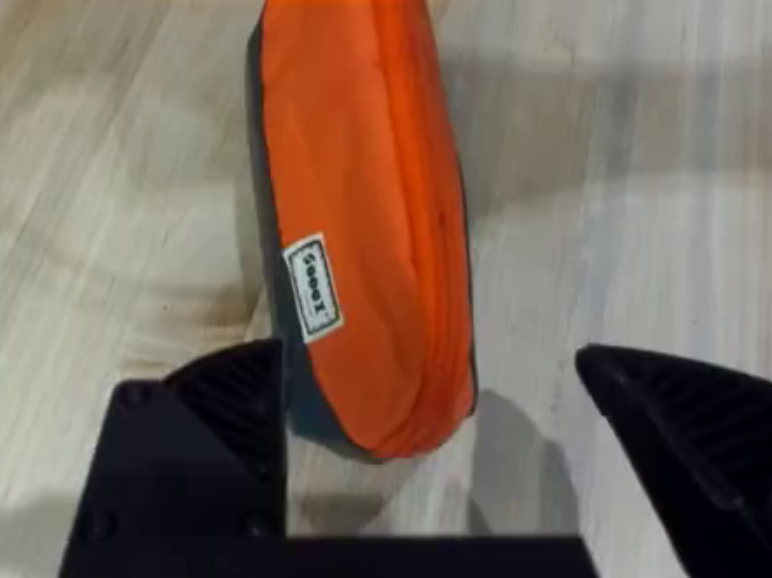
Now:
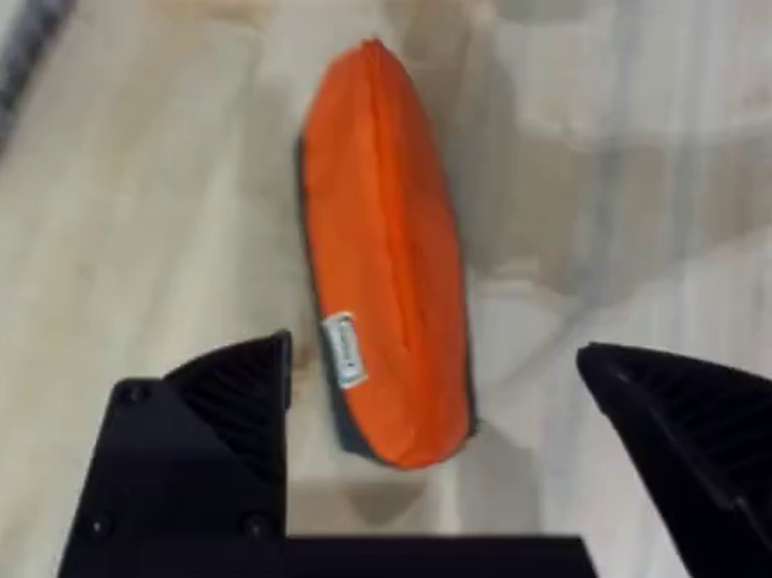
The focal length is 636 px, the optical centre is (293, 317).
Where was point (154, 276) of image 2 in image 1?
[46, 191]
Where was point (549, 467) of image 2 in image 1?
[560, 457]
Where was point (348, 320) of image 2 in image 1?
[318, 247]
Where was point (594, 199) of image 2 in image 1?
[605, 137]
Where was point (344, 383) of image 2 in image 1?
[310, 334]
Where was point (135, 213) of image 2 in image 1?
[24, 107]
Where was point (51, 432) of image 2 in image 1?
out of view
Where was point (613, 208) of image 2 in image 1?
[627, 149]
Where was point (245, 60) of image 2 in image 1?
out of view
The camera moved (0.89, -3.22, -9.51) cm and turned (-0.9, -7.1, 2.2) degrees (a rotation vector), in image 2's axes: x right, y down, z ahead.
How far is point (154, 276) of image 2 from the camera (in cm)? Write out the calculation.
Match in image 1: (46, 191)
Lens distortion: small
Without the rotation = (46, 191) rotated by (0.9, 7.1, -2.2) degrees = (128, 194)
Shift in y = 194 − 276 = -82 px
Pixels from centre = 194 − 317 = -123 px
Depth = (focal length × move down − pixels from centre × move ahead) / shift = (636 × (-3.22) − (-123) × (-9.51)) / (-82) = (-2047.92 − 1169.73) / (-82) = -3217.65 / (-82) = 39.2 cm
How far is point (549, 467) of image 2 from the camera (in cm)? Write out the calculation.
Match in image 1: (560, 457)
Lens distortion: small
Without the rotation = (560, 457) rotated by (0.9, 7.1, -2.2) degrees = (663, 443)
Shift in x = 663 − 549 = 114 px
Pixels from centre = 663 − 293 = 370 px
Depth = (focal length × move right − pixels from centre × move ahead) / shift = (636 × 0.89 − 370 × (-9.51)) / 114 = (566.04 − (-3518.7)) / 114 = 4084.74 / 114 = 35.8 cm
